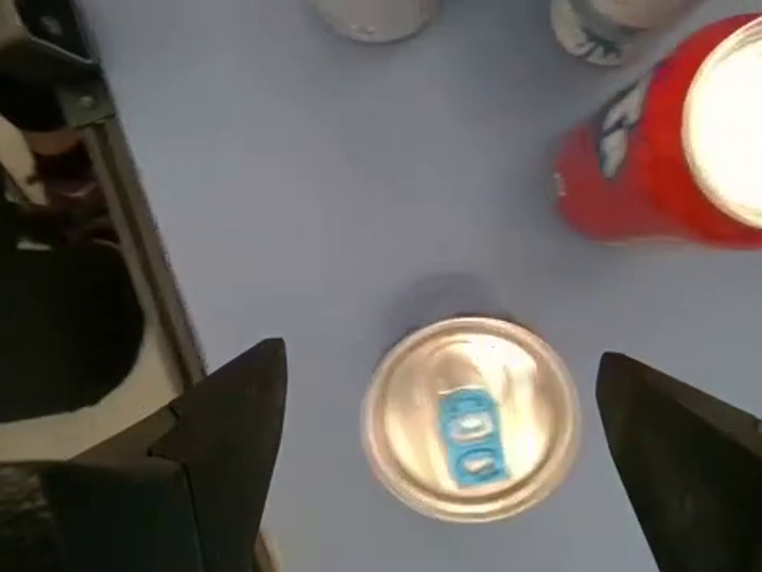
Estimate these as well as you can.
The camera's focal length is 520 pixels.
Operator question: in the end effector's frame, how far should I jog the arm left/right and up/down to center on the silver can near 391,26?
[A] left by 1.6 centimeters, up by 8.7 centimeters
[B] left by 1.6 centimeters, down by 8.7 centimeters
[A] left by 1.6 centimeters, up by 8.7 centimeters
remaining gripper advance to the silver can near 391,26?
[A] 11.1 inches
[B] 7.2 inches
[B] 7.2 inches
